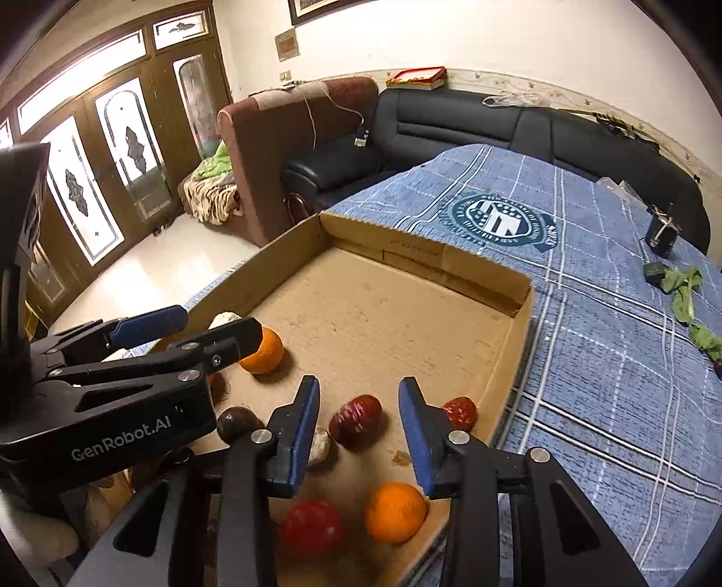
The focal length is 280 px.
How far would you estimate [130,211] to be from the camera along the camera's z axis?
203.7cm

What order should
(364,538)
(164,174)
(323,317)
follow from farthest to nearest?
(164,174), (323,317), (364,538)

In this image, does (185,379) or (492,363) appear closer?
(185,379)

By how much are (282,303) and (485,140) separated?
1.24 meters

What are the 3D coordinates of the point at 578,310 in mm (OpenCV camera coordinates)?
(194, -1, 185)

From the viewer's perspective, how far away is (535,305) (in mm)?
197

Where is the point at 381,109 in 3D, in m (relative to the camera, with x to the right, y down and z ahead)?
(0.141, -1.116, 1.230)

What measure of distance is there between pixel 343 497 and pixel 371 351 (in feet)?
0.32

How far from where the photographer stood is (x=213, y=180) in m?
1.73

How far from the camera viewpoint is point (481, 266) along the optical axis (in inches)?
7.37

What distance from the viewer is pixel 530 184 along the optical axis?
0.36 m

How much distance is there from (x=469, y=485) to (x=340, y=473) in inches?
3.84

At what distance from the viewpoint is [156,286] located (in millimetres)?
1684

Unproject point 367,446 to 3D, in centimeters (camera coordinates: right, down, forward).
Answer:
(0.6, 7.6, 14.4)

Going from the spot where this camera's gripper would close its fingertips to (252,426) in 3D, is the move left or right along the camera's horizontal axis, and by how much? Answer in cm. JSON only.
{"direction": "left", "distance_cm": 6.1}

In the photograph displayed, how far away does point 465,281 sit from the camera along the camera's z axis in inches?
8.05

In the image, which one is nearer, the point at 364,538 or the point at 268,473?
the point at 268,473

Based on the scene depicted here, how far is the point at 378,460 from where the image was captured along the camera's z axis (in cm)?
13.8

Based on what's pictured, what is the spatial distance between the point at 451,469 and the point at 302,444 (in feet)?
0.15

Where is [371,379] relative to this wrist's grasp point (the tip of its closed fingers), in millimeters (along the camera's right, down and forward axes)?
(8, 6, 44)

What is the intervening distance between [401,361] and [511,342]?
3.00 inches

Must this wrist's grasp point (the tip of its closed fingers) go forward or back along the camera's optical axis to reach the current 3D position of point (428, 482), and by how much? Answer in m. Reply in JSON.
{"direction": "back", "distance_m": 0.064}

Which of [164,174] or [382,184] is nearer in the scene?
[382,184]

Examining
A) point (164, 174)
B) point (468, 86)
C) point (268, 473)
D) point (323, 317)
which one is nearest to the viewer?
point (268, 473)

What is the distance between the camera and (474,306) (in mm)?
203

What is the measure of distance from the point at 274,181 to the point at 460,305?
137.8 centimetres

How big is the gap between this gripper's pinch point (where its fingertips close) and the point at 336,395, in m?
0.04
